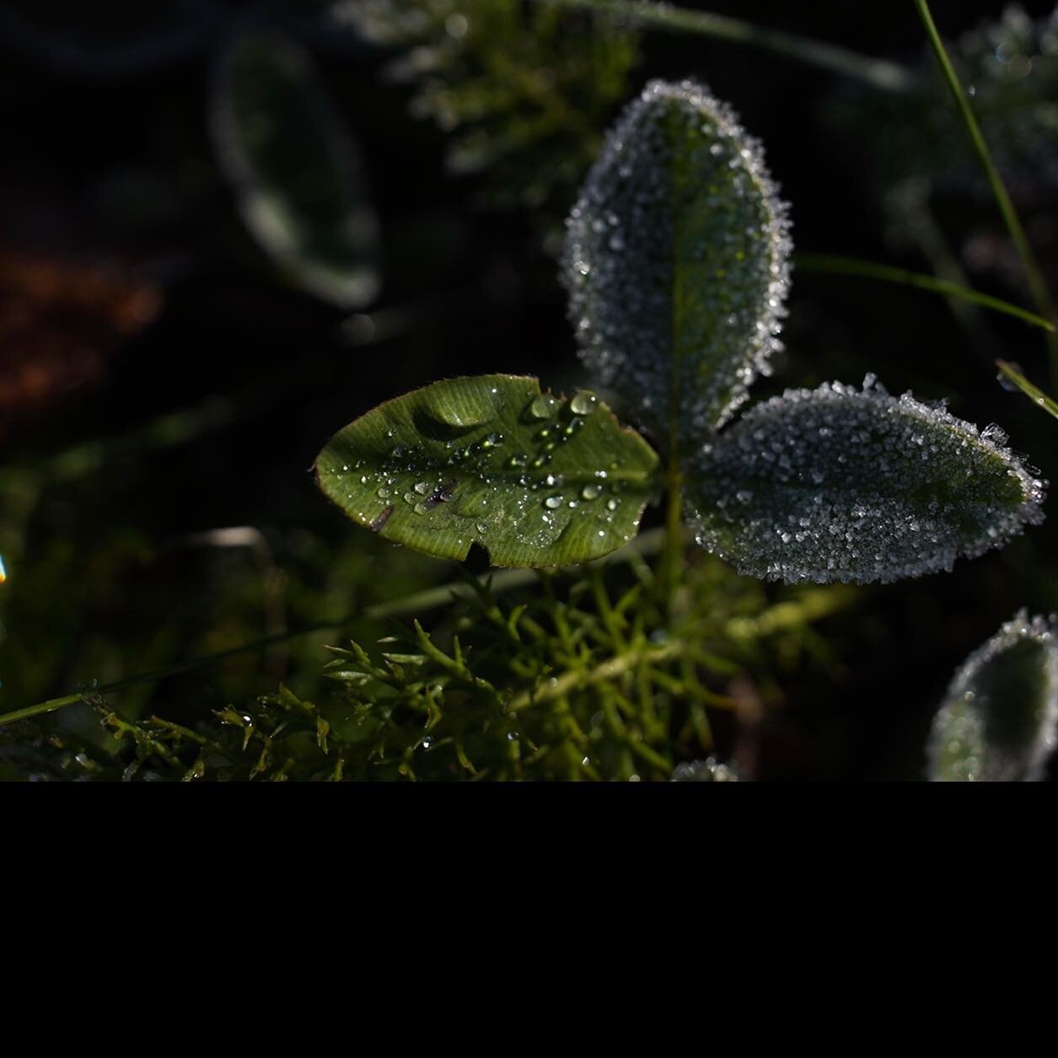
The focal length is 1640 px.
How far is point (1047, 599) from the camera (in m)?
0.16
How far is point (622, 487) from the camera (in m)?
0.12
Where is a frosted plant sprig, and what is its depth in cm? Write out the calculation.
Pixel: (680, 378)
Endpoints: (346, 426), (1044, 487)
Size in the image = √((1044 - 346)² + (487 - 426)²) = 701 px
True size ≈ 5.0 cm
Depth = focal length · true size / size in the image = 1640 · 5.0 / 701 = 11.7 cm
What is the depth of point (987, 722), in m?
0.13
